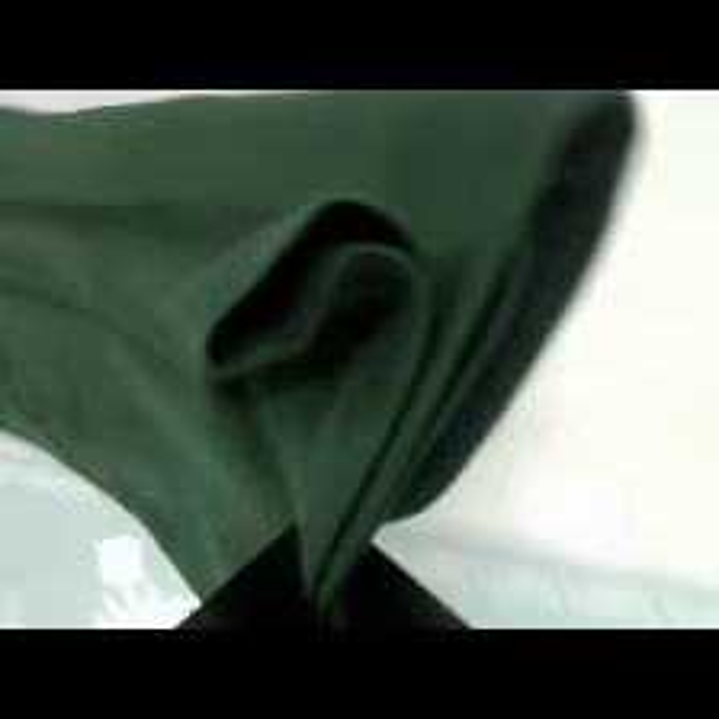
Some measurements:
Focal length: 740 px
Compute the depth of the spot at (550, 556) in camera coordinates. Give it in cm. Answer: 29 cm.
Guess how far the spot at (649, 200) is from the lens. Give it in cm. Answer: 23 cm.
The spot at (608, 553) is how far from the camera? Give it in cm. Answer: 27 cm.
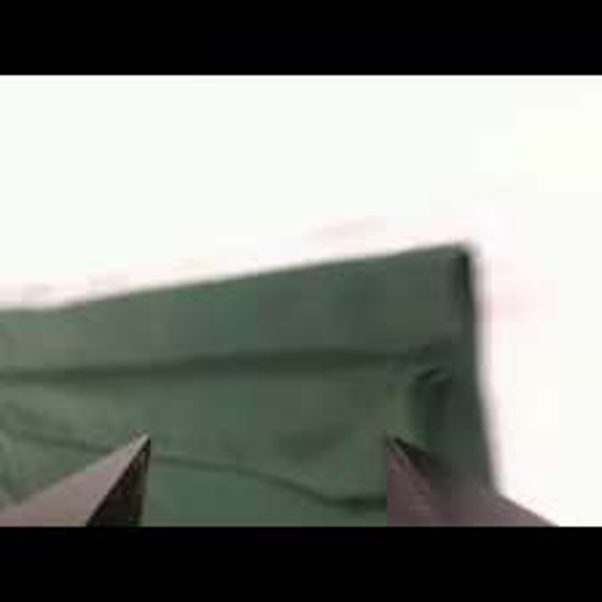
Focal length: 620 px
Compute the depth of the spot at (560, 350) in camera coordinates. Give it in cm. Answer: 18 cm.
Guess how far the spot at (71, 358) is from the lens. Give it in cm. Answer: 36 cm.
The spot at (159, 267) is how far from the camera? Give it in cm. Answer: 30 cm.
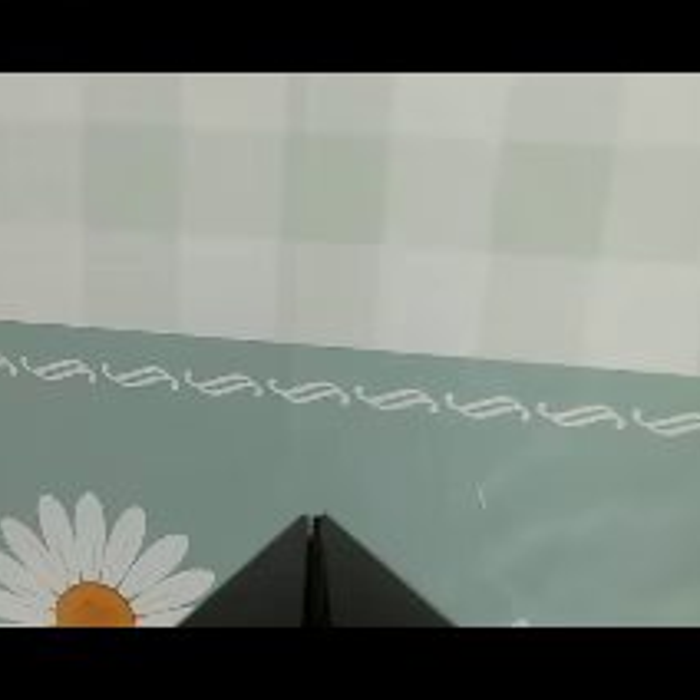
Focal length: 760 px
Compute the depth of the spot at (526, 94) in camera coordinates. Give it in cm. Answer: 29 cm.
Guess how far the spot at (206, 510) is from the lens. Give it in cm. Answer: 33 cm.
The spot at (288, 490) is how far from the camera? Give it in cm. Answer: 32 cm.
